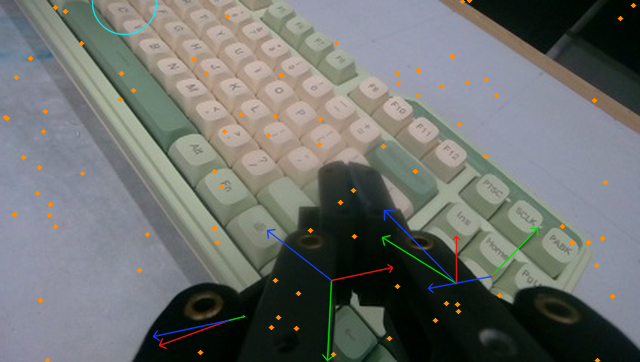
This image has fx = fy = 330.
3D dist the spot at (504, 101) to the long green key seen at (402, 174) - 7.5 in
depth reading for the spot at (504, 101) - 11.4 in
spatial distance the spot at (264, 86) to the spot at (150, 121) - 2.4 in
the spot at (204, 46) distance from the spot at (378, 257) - 6.5 in
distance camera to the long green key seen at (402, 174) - 6.3 in
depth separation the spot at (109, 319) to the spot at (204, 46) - 2.4 in
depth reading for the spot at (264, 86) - 7.1 in
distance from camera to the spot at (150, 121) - 6.0 in
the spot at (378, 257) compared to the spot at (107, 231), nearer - the spot at (378, 257)
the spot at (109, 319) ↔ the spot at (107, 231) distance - 1.5 in
